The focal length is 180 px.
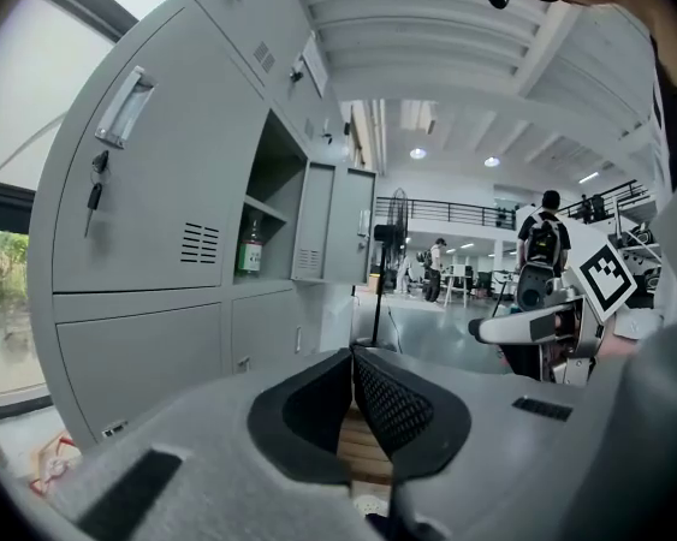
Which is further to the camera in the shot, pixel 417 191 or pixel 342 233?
pixel 417 191

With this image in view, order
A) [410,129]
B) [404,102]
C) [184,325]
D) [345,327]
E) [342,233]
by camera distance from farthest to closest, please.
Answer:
[410,129] > [404,102] > [345,327] > [342,233] > [184,325]

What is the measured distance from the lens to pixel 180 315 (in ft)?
0.756

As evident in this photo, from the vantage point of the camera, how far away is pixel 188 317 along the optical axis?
24.3 centimetres

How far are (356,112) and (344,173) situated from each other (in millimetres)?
4448

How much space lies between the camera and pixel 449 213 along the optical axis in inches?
203.83

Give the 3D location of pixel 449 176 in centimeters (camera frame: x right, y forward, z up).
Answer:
(361.1, 490.2, 305.5)

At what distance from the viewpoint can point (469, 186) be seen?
4772mm

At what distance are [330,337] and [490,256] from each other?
19.951 ft

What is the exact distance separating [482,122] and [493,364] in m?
5.486

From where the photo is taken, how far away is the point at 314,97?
50.4cm

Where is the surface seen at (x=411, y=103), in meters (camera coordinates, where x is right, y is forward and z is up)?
(1.770, 3.212, 4.043)

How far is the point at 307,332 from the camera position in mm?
739

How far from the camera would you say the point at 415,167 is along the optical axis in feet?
16.865

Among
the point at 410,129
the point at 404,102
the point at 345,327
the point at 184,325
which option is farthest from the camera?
the point at 410,129

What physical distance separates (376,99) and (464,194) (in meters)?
5.224

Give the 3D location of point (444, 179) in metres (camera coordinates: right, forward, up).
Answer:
(3.440, 4.963, 2.929)

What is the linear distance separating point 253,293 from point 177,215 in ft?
0.775

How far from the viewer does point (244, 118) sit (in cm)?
27.2

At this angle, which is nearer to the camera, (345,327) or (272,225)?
(272,225)

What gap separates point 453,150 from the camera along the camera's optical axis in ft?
14.584

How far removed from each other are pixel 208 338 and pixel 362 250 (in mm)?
494

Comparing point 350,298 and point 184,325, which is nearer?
point 184,325
